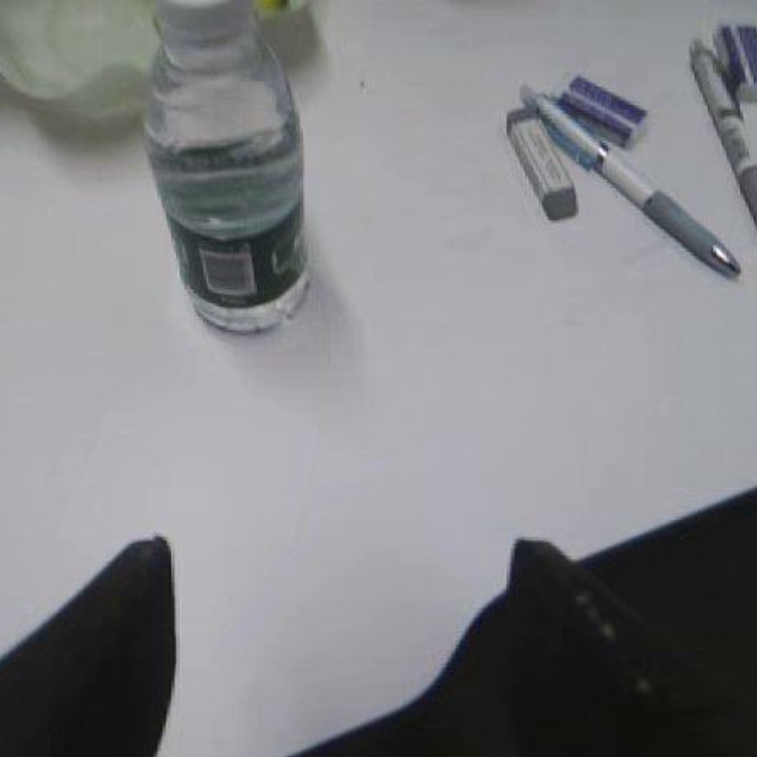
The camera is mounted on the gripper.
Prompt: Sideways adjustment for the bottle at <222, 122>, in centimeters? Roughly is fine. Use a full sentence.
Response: The side offset from the fingertips to the bottle at <222, 122> works out to 4 centimeters left.

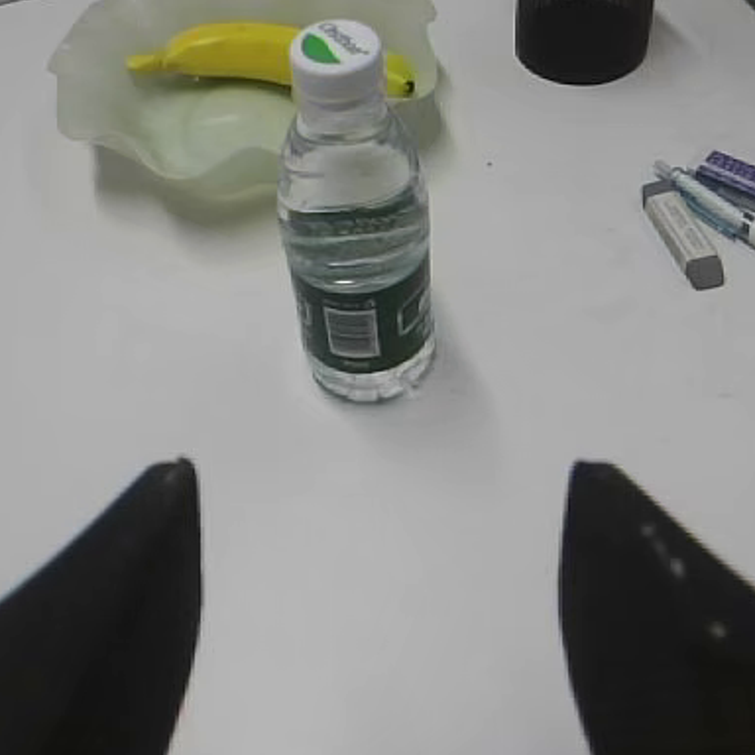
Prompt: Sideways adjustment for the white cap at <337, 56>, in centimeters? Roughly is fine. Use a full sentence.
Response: The side offset from the fingertips to the white cap at <337, 56> works out to 1 centimeter left.

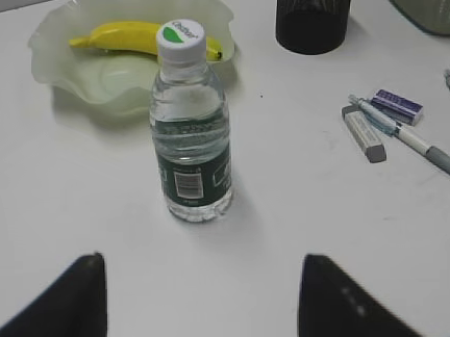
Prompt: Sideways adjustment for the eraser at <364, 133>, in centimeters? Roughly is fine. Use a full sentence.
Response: The side offset from the fingertips to the eraser at <364, 133> works out to 15 centimeters right.

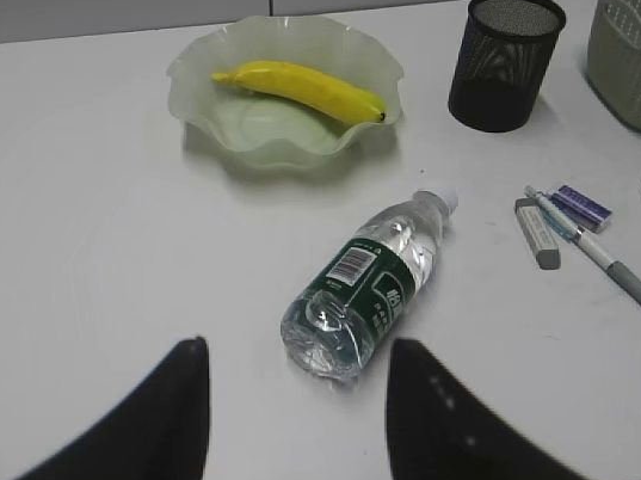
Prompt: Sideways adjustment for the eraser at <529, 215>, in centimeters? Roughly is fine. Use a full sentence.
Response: The side offset from the fingertips to the eraser at <529, 215> works out to 19 centimeters right.

